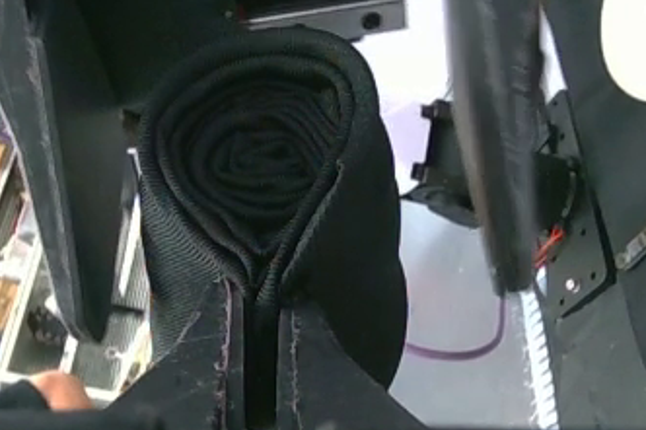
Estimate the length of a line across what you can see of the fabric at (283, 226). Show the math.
Physical span ≈ 5.1 cm
Opposite edges: (143, 241), (398, 215)
Span in pixels = √((398 - 143)² + (241 - 215)²) = 256 px
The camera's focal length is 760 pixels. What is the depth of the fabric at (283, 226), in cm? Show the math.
Distance from the camera = focal length × physical span / span in pixels = 760 × 5.1 / 256 = 15.1 cm
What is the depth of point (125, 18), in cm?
18.8
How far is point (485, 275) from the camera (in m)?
0.733
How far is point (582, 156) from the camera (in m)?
0.604
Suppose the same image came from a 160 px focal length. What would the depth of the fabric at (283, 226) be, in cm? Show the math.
Distance from the camera = focal length × physical span / span in pixels = 160 × 5.1 / 256 = 3.2 cm
